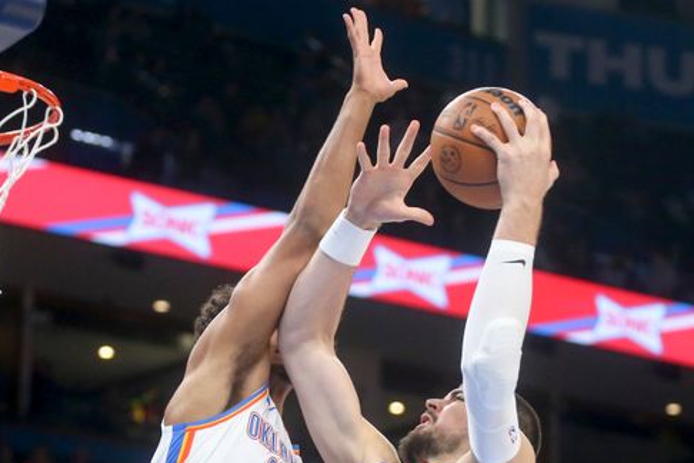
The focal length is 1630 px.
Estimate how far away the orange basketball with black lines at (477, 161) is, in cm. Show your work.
Edges: (482, 87), (482, 210)
True span ≈ 31.6 cm
Apparent span = 210 − 87 = 123 px
Distance = focal length × true span / apparent span = 1630 × 31.6 / 123 = 418.8 cm
